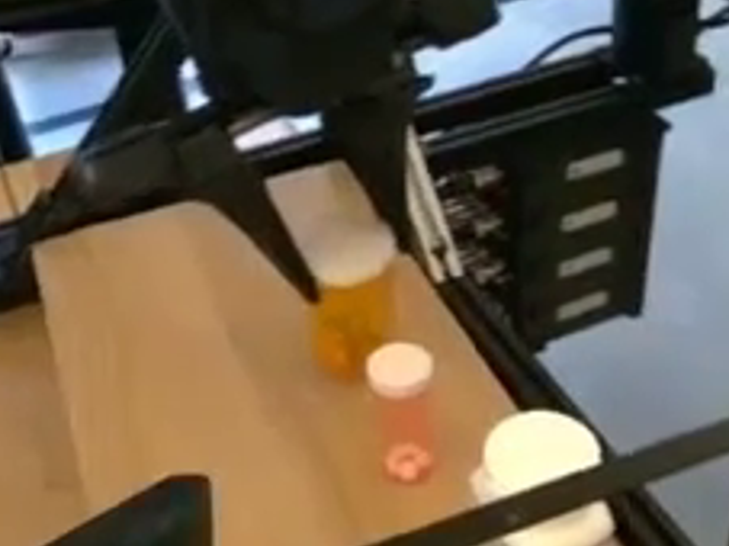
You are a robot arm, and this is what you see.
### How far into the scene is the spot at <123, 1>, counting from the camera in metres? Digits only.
0.920

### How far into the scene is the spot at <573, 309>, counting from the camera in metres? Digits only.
0.838

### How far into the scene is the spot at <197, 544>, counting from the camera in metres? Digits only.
0.099

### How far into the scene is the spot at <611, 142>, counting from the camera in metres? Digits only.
0.771

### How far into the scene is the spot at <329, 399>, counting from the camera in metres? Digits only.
0.497

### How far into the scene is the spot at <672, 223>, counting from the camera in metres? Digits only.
2.062

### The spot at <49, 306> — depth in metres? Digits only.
0.577

